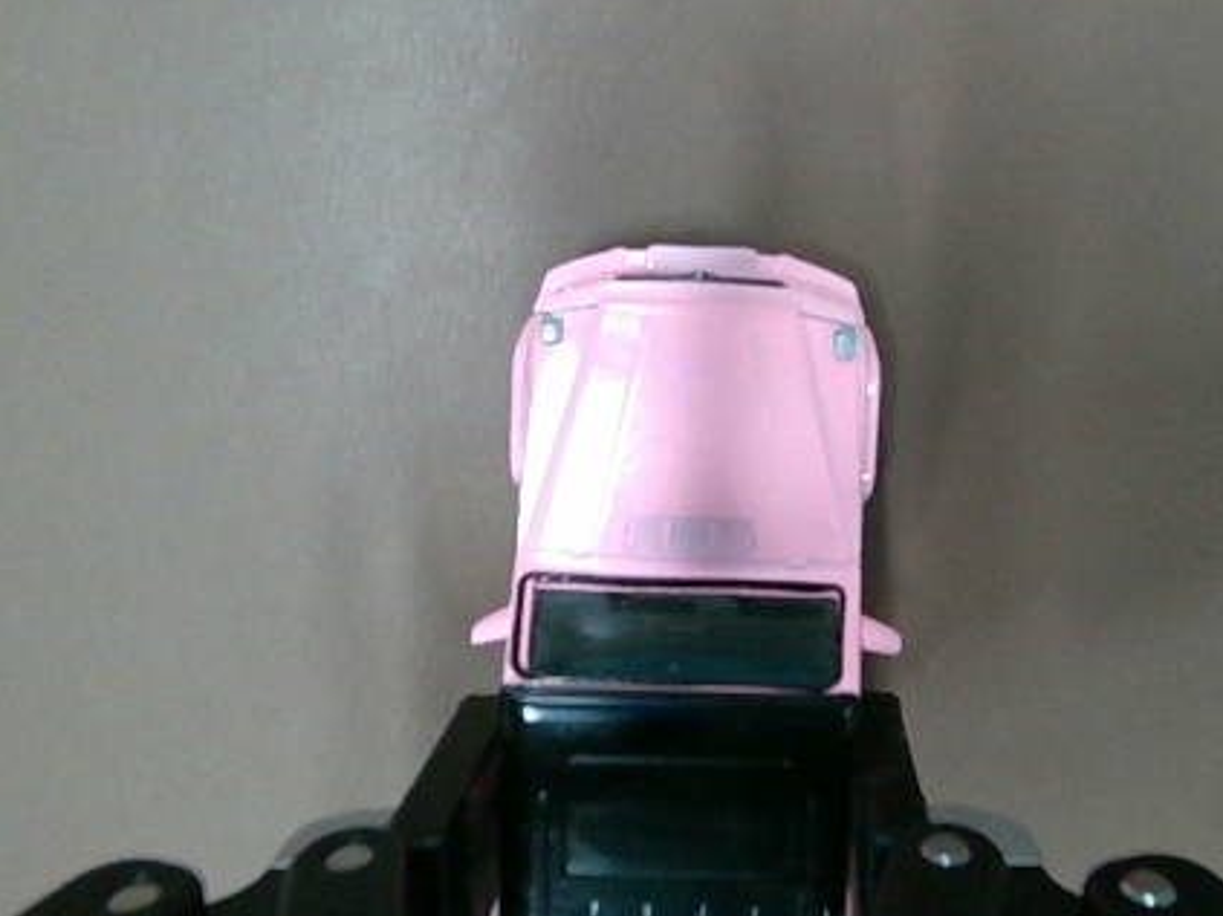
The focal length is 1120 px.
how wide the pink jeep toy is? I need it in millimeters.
The width of the pink jeep toy is 47 mm.
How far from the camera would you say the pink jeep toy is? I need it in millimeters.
In camera coordinates, the pink jeep toy has a depth of 143 mm.
